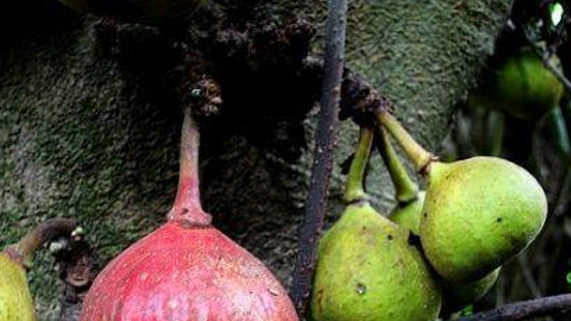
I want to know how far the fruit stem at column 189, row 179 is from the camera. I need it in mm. 287 millimeters
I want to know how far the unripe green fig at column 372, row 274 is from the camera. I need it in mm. 286 millimeters
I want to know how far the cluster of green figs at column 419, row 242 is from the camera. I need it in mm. 296 millimeters
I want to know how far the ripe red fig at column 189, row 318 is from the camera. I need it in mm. 257 millimeters
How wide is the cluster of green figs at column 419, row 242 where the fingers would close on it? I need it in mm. 59 millimeters
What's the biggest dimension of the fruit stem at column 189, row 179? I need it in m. 0.027 meters
